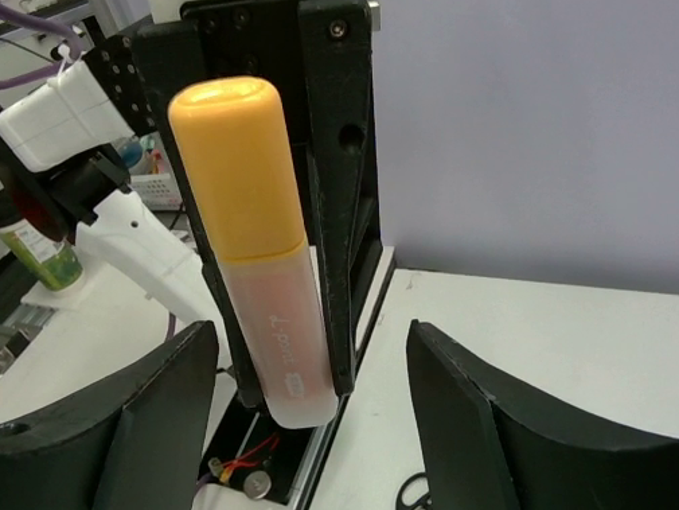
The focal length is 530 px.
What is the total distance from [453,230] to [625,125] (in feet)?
0.786

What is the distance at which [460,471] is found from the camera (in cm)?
9.2

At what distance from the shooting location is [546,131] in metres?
0.581

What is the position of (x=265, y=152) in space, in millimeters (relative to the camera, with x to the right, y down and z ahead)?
(-16, -21, 111)

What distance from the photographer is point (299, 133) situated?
0.189m

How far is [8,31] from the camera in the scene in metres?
0.692

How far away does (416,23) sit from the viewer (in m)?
0.542

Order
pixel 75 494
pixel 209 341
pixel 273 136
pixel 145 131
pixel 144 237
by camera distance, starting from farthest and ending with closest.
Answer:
1. pixel 144 237
2. pixel 145 131
3. pixel 209 341
4. pixel 273 136
5. pixel 75 494

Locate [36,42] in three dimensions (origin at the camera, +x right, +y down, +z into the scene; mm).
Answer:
(-438, -308, 737)

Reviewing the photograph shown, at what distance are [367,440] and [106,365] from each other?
1.264 ft

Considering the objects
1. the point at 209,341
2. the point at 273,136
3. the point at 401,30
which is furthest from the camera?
the point at 401,30

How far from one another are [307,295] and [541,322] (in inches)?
22.44

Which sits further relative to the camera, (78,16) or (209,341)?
(78,16)

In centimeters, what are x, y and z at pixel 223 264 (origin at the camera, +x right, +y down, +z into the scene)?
(-2.8, 0.2, 12.8)

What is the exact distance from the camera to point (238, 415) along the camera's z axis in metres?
0.622

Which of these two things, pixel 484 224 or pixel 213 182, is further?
pixel 484 224

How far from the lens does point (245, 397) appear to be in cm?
16.8

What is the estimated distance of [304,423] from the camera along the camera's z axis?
169 mm

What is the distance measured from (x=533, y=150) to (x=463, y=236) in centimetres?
15.8

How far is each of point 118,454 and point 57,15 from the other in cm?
82.5

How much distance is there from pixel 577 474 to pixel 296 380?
110 millimetres

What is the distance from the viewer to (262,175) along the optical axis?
4.46 inches

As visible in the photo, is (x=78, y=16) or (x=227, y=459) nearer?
(x=227, y=459)
